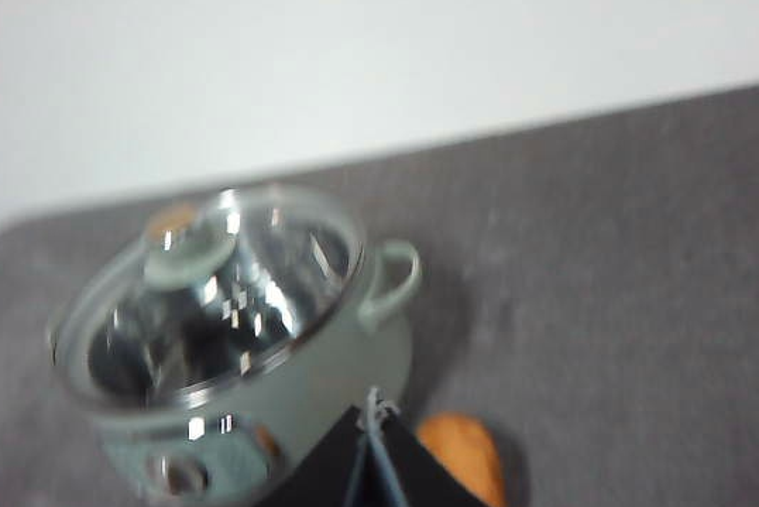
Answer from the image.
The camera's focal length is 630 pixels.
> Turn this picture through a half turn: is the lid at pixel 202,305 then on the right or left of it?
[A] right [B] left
A
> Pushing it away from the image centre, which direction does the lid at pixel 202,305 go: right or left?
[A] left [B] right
A
